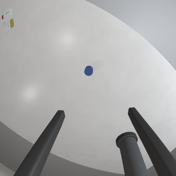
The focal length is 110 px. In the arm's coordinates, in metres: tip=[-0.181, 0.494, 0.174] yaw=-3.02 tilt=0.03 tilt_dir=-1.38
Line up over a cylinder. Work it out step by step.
Cylinder: at (88, 70)
Going straight down, the gripper lands at: (95, 71)
Error right in the picture ≈ -0.015 m
Error up in the picture ≈ 0.008 m
Picture right, in the arm's axes = (cos(yaw), sin(yaw)) = (cos(-3.02), sin(-3.02)) = (-0.993, -0.121)
Picture up, in the arm's axes = (-sin(yaw), cos(yaw)) = (0.121, -0.993)
Move = error right * picture right + error up * picture up = -0.015 * (-0.993, -0.121) + 0.008 * (0.121, -0.993) = (0.016, -0.006) m
New position = tip + move = (-0.181, 0.494) + (0.016, -0.006) = (-0.165, 0.488) m
Distance to move = sqrt(0.016^2 + (-0.006)^2) = 0.017 m
Lined up already (within 0.02 m)? 0.017 < 0.02, so yes
